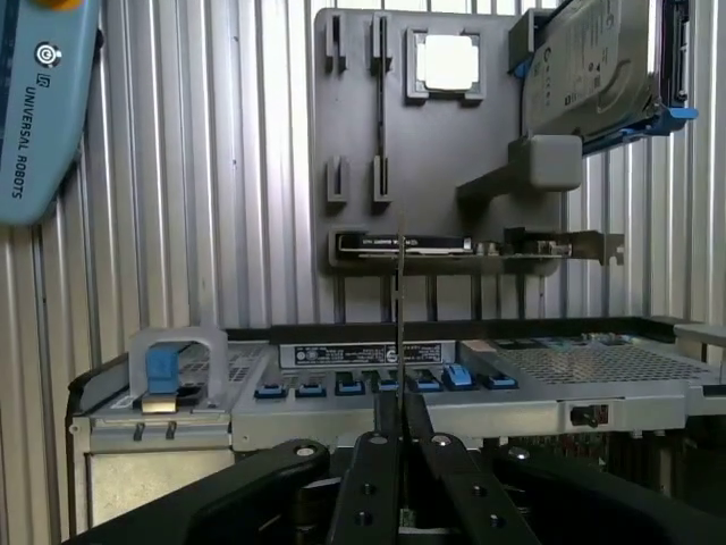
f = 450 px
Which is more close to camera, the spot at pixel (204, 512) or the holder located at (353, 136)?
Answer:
the spot at pixel (204, 512)
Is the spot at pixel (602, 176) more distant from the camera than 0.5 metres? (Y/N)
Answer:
N
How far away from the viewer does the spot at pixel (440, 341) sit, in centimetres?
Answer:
36.9 centimetres
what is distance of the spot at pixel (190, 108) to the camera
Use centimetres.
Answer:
36.1 centimetres
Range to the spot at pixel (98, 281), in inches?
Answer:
14.1 inches
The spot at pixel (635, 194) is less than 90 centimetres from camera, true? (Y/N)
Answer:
Y
